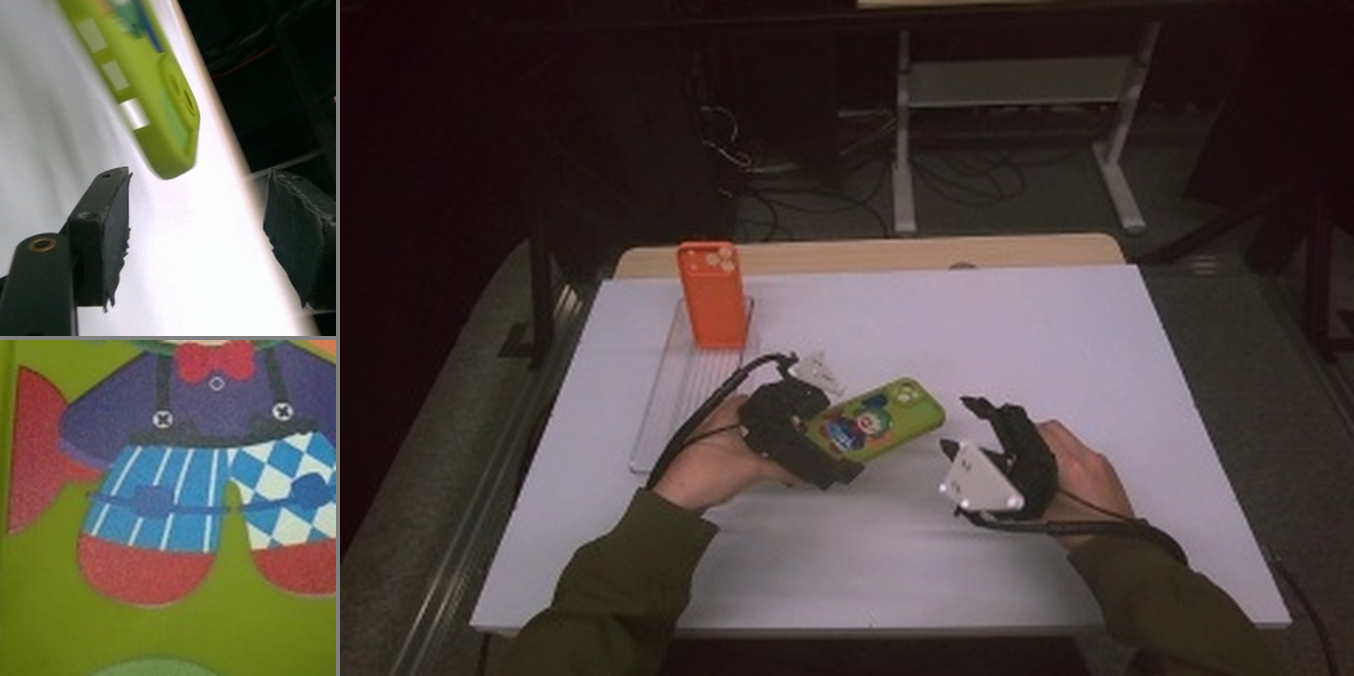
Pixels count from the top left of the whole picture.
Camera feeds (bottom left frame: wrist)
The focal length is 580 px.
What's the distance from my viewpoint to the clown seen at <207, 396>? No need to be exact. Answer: 81mm
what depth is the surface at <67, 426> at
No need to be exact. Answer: 79mm
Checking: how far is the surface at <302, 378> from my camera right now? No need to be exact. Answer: 82mm
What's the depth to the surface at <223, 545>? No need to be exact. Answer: 74mm
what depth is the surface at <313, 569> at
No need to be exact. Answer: 73mm
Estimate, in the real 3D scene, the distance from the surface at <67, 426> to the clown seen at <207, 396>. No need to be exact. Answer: 20mm
